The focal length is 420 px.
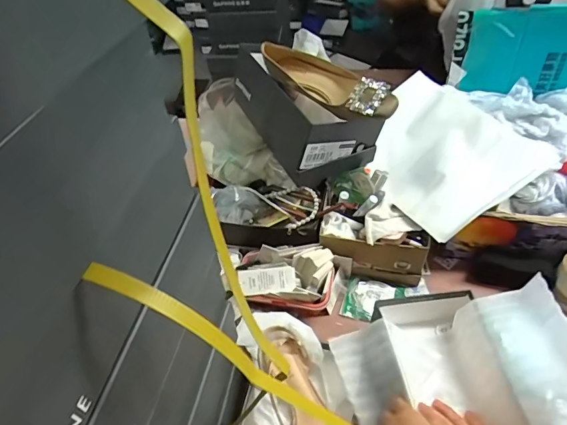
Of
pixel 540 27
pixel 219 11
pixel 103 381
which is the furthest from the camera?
pixel 219 11

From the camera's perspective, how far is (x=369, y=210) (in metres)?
0.707

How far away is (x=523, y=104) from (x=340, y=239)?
42.8cm

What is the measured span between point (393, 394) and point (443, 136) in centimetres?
47.5

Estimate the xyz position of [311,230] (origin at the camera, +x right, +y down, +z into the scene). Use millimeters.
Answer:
(47, 31, 705)

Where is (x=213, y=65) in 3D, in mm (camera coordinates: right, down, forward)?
(-163, -344, 972)

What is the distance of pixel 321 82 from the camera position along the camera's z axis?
27.53 inches

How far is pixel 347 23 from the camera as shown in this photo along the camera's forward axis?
7.654ft

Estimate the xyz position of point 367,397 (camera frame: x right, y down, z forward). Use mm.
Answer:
(120, 265, 595)

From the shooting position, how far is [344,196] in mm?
696

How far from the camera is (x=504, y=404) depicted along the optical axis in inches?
21.09

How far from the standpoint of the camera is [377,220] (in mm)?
701

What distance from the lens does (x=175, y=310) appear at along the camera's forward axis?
25.6 cm

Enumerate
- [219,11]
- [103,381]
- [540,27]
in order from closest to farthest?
[103,381] < [540,27] < [219,11]

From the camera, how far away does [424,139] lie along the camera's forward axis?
31.26 inches

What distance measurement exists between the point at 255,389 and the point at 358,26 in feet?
7.454

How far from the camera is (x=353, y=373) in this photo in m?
0.609

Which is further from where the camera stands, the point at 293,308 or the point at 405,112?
the point at 405,112

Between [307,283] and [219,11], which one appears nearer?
[307,283]

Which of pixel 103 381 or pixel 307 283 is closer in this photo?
pixel 103 381

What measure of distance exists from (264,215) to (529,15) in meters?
0.564

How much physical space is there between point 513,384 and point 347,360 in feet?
0.714

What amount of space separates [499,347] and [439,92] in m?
0.479
